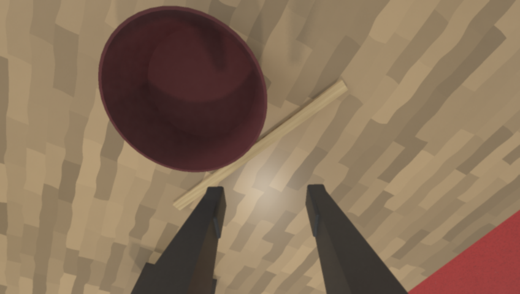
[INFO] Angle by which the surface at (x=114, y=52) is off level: 88°
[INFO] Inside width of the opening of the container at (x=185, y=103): 3.4 inches
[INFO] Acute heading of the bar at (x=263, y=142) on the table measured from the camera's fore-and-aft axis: 53°
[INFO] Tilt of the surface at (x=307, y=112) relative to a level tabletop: 0°
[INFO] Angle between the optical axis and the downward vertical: 26°
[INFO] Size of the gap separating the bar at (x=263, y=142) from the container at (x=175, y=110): 0.7 inches
